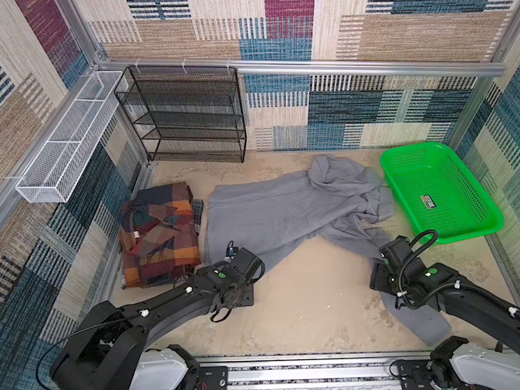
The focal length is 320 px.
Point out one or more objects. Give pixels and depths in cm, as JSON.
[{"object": "folded plaid flannel shirt", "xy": [159, 225], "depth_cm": 91.7}, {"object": "black wire shelf rack", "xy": [177, 114], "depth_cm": 113.2}, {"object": "white wire mesh tray", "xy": [55, 172], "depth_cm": 72.0}]
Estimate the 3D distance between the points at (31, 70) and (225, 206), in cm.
61.4
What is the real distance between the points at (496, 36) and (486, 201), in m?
0.490
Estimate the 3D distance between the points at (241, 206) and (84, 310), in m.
0.532
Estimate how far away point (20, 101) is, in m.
0.685
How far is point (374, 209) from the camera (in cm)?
100.8
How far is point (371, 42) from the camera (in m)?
0.942
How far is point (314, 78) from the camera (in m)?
1.041
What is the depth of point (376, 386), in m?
0.750
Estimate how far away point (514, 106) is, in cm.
92.0
